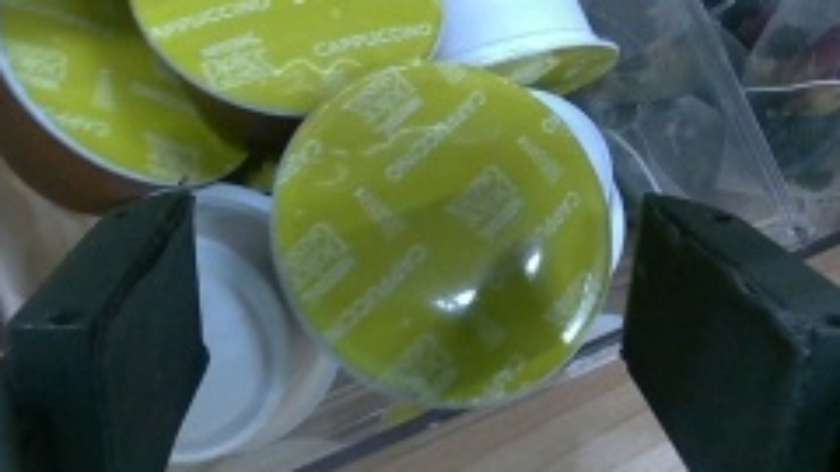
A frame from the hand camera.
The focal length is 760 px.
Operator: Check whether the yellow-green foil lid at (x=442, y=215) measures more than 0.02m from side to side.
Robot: yes
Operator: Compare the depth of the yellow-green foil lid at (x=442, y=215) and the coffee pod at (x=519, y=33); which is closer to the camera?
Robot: yellow-green foil lid
